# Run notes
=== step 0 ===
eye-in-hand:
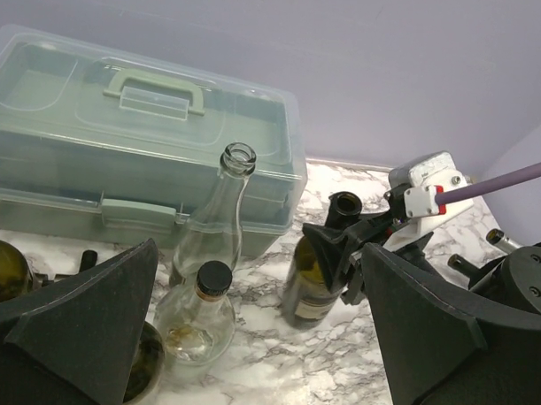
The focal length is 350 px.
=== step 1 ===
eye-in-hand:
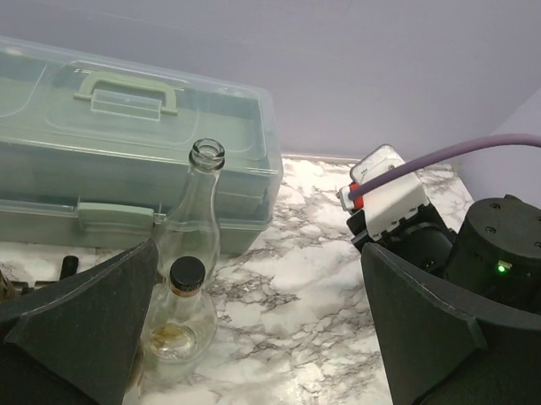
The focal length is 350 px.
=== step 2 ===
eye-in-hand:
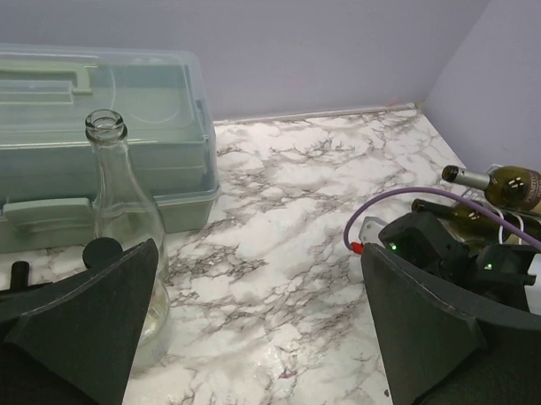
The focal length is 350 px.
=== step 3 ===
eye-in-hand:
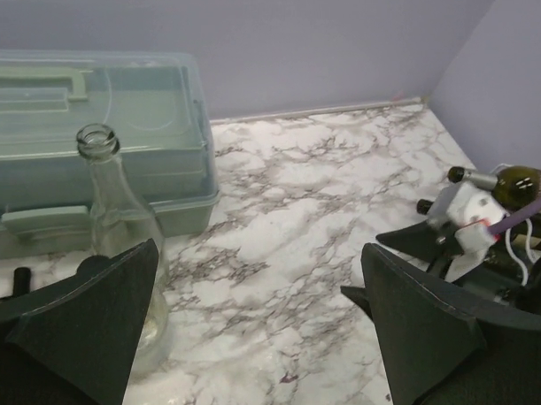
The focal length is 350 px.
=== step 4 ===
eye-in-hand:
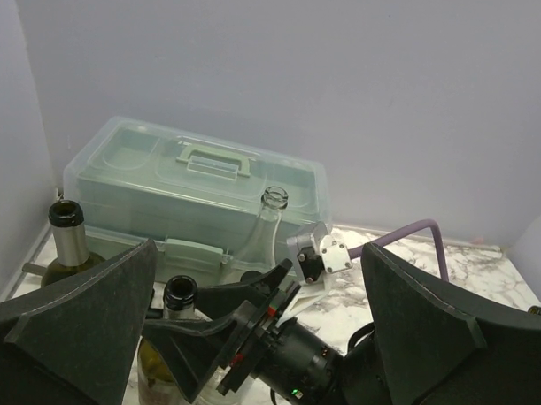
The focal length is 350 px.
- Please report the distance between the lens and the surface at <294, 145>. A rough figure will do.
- approximately 29 inches
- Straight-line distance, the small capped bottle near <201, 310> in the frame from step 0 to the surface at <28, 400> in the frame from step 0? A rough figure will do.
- approximately 10 inches
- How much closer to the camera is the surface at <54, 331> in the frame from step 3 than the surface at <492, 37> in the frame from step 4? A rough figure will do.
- 21 inches
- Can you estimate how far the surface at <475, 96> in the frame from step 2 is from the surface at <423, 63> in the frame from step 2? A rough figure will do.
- approximately 6 inches
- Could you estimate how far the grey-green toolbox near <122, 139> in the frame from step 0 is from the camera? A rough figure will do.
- approximately 16 inches
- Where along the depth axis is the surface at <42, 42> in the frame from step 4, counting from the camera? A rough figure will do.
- approximately 23 inches
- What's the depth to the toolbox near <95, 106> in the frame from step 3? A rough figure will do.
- approximately 16 inches
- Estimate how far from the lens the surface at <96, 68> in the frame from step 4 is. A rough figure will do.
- approximately 24 inches
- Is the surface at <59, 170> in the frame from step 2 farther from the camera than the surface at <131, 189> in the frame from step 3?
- yes
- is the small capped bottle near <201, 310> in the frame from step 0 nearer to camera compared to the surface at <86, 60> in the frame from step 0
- yes
